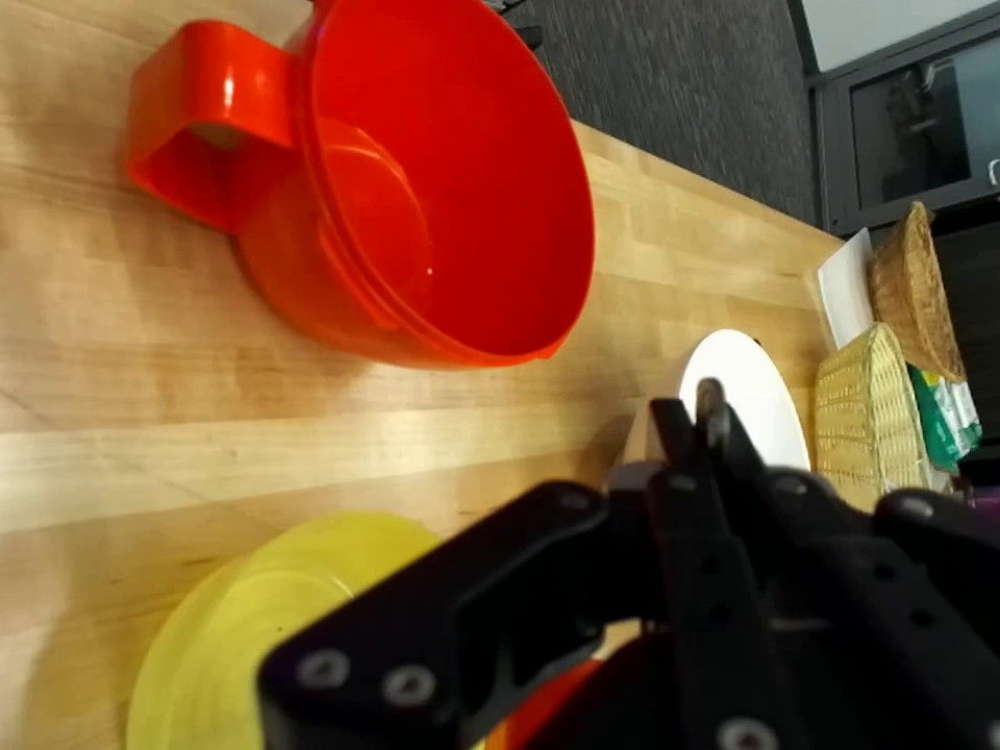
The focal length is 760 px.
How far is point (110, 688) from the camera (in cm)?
21.9
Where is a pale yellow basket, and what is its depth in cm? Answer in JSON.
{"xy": [852, 406], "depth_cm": 67.7}
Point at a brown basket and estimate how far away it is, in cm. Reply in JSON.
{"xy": [919, 302], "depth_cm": 95.5}
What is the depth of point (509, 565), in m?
0.103
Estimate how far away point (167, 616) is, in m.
0.234
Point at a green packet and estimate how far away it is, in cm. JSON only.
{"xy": [945, 421], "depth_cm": 98.5}
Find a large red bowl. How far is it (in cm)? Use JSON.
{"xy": [455, 189], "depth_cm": 34.0}
